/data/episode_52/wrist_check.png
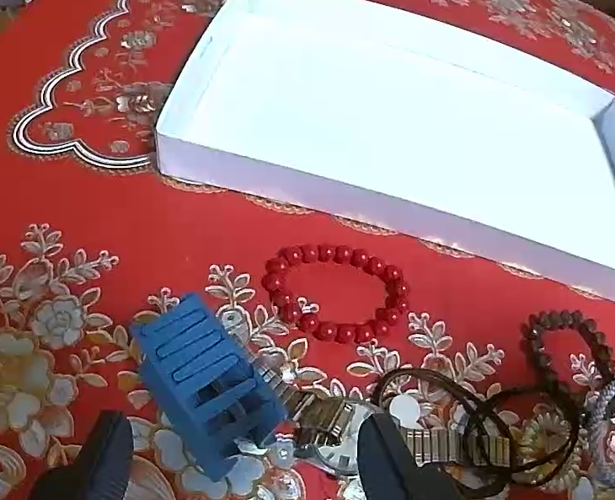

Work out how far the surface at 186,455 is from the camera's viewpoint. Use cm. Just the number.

20.2

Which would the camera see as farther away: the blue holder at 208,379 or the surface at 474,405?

surface at 474,405

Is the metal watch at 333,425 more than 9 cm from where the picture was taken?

Yes

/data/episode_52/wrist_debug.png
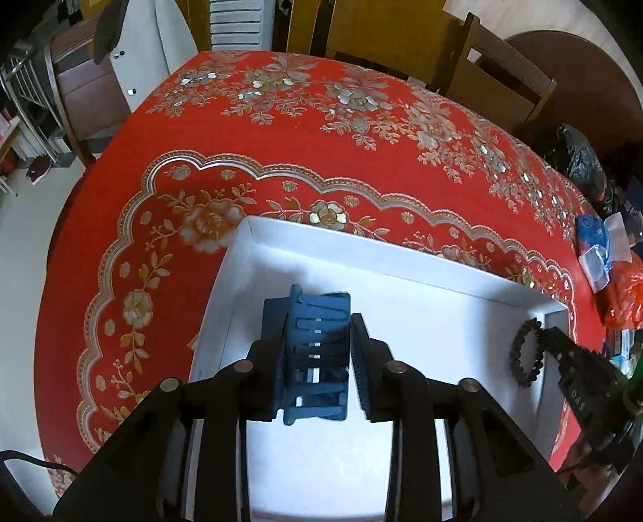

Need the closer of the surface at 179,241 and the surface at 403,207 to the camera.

surface at 179,241

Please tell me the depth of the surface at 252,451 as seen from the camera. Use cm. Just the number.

11.8

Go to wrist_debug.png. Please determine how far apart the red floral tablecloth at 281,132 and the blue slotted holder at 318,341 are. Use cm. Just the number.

19.0

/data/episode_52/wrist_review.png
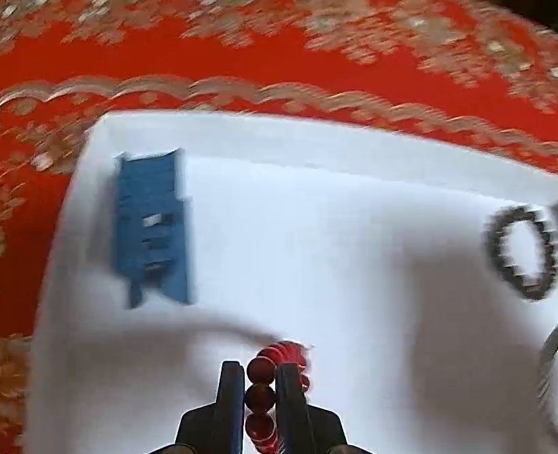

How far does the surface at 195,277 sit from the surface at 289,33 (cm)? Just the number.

23.4

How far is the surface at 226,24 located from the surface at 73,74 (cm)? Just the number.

13.3

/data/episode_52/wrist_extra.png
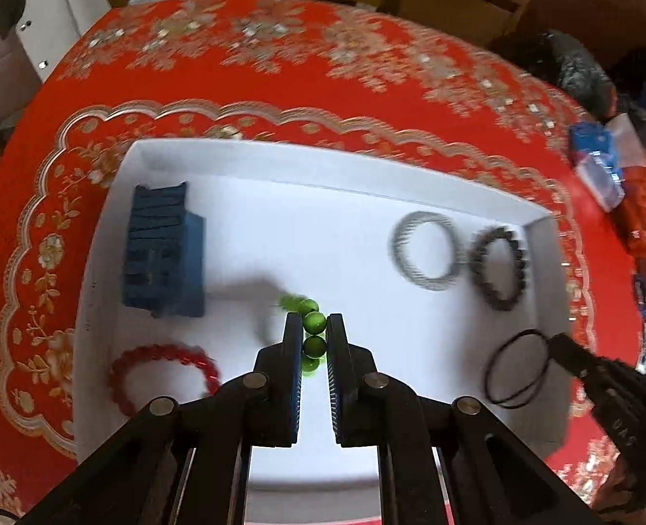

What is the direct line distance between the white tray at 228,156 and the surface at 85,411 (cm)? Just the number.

17.4

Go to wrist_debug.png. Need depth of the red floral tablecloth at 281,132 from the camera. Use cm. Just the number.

20.5

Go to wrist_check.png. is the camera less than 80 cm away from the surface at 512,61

Yes

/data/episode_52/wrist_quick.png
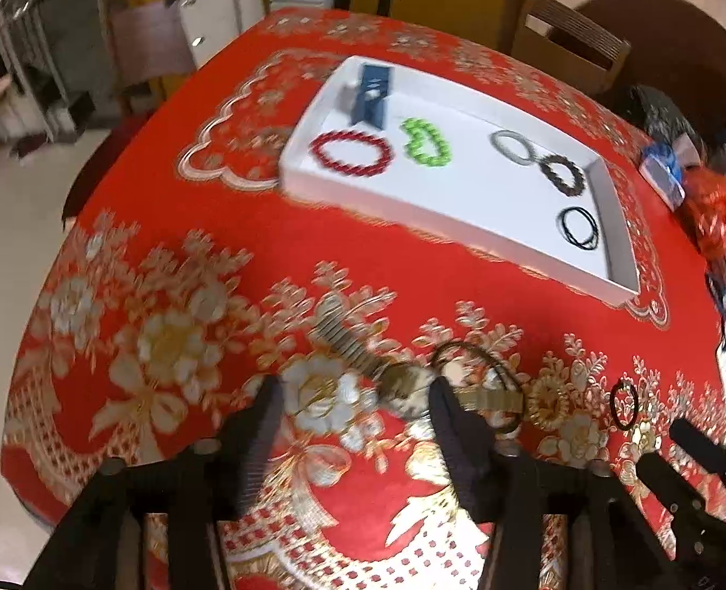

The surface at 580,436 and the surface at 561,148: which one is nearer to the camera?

surface at 580,436

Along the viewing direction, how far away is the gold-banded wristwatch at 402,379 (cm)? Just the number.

18.6

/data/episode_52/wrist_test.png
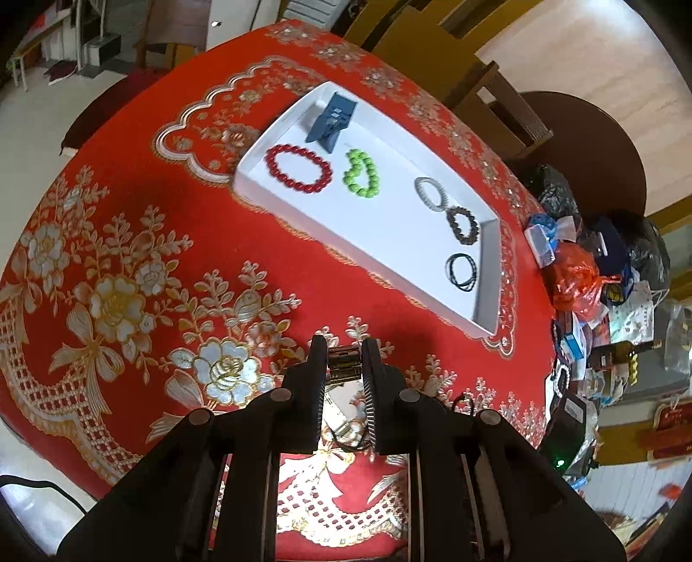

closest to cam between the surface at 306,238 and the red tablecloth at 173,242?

red tablecloth at 173,242

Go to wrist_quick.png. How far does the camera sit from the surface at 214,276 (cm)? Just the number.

21.4

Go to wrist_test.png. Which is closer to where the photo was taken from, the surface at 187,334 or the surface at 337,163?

surface at 187,334

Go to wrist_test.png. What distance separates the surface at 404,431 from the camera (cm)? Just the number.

6.6

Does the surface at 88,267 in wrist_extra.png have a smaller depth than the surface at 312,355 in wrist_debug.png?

No

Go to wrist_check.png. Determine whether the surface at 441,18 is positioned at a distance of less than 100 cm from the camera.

Yes

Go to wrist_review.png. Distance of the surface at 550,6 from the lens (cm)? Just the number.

64.8

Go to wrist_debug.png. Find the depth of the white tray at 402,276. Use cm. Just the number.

17.0

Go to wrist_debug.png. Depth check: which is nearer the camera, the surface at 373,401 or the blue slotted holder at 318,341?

surface at 373,401

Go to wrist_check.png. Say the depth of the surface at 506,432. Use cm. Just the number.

23.2

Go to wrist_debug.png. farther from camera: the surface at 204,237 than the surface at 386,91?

No

